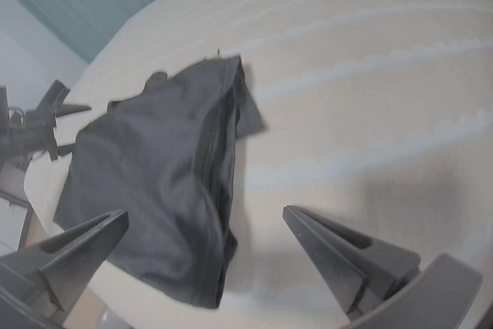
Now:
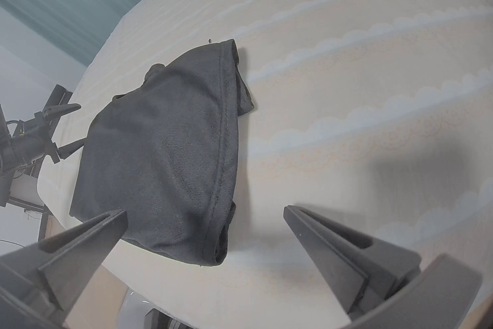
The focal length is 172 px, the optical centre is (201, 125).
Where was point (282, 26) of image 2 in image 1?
[297, 43]
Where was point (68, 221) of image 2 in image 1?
[51, 227]
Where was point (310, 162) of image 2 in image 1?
[324, 201]
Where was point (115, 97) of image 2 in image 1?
[111, 103]
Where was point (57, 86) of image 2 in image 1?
[56, 82]
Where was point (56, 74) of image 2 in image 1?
[57, 69]
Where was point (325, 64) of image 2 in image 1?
[344, 91]
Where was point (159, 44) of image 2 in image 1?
[162, 50]
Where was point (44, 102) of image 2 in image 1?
[42, 96]
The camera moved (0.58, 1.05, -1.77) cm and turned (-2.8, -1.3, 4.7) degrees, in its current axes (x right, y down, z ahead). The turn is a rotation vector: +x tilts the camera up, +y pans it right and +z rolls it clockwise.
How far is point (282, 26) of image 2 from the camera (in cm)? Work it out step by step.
In image 1: (297, 43)
Lens distortion: too large to triangulate
Depth: about 16.9 cm
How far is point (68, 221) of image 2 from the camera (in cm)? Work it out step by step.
In image 1: (51, 227)
Lens distortion: too large to triangulate
Depth: about 27.5 cm
